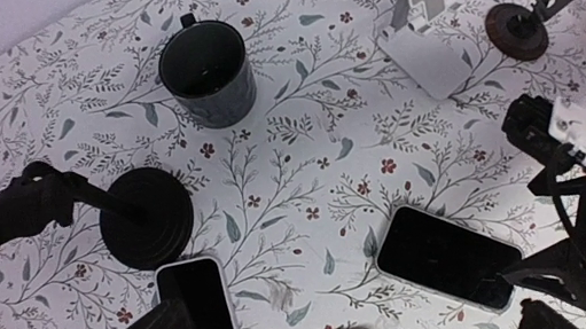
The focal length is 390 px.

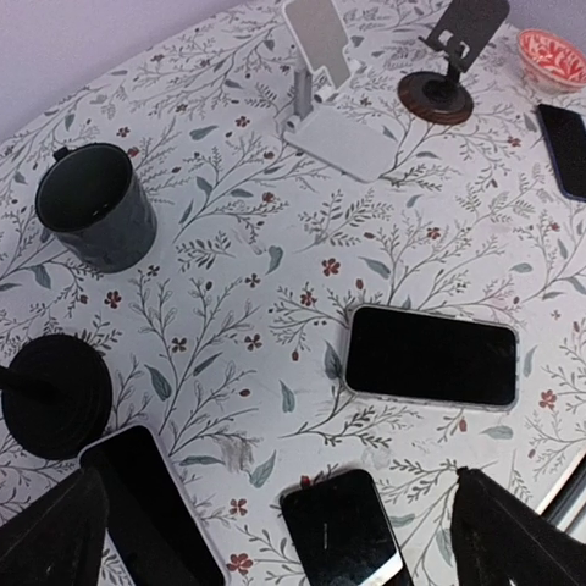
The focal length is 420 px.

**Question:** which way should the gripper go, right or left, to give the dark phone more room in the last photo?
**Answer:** right

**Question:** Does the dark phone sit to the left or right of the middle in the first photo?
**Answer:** right

